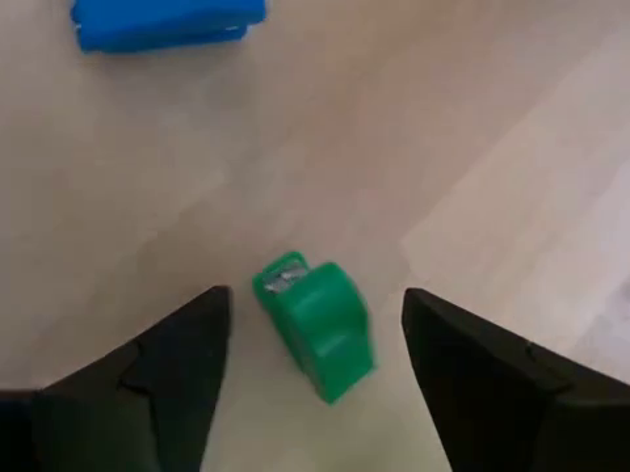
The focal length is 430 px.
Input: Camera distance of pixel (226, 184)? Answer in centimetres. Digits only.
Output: 10.4
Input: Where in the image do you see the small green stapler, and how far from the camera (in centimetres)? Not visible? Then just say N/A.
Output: (314, 327), 9.7 centimetres
